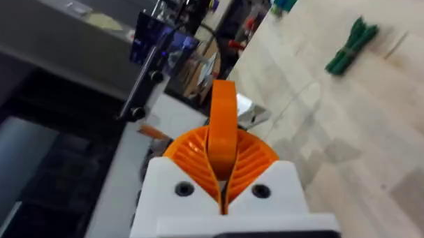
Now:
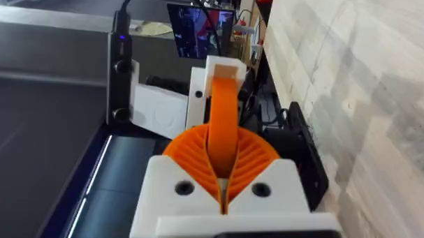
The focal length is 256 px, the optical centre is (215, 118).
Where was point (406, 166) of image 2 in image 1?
[341, 196]
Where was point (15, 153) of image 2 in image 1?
out of view
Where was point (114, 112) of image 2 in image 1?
[133, 110]
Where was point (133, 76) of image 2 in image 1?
[160, 86]
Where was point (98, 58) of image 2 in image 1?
[27, 29]
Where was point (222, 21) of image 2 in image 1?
[185, 45]
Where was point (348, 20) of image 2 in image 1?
[315, 95]
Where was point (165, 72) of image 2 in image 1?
[101, 69]
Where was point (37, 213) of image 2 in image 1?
out of view
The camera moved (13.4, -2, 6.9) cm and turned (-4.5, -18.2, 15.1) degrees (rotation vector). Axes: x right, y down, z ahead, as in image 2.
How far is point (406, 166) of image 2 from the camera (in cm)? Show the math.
Same point in image 1: (341, 196)
Lens distortion: small
With the camera's turn undone = (341, 196) rotated by (4.5, 18.2, -15.1) degrees = (480, 136)
Disparity in x = 480 - 406 = 74 px
Pixels from centre = 480 - 215 = 265 px
Depth = (focal length * move right - pixels from centre * move ahead) / disparity = (256 * 13.4 - 265 * 6.9) / 74 = (3430.4 - 1828.5) / 74 = 1601.9 / 74 = 21.6 cm
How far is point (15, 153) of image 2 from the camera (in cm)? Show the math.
Same point in image 1: out of view, so can't triangulate
Estimated depth: about 261.6 cm
